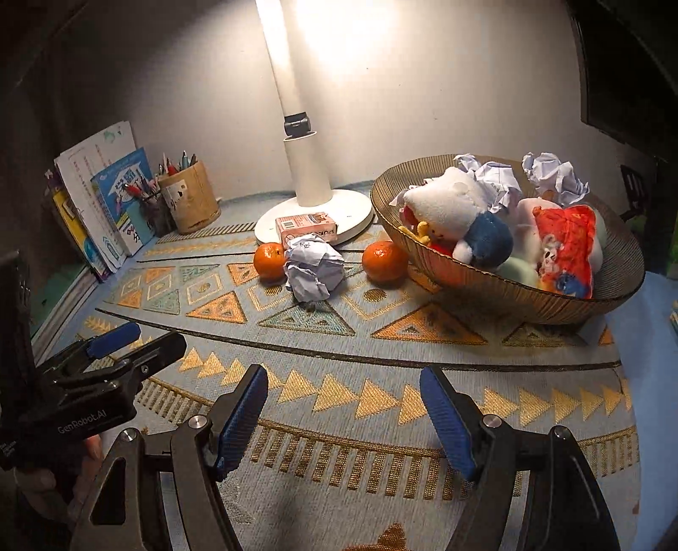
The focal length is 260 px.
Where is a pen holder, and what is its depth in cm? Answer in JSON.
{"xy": [187, 192], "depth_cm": 36.7}
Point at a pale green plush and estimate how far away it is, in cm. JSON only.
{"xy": [516, 270], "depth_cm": 16.3}
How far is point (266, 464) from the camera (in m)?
0.132
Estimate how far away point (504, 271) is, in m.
0.168
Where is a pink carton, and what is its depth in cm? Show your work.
Pixel: (302, 224)
Edges: (278, 233), (336, 225)
Size in pixels = sqrt((336 - 278)**2 + (233 - 225)**2) = 59 px
True size ~ 5.8 cm
Depth = focal length * true size / size in pixels = 260 * 5.8 / 59 = 25.6 cm
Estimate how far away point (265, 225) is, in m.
0.325
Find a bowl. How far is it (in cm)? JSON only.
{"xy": [516, 295], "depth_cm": 11.2}
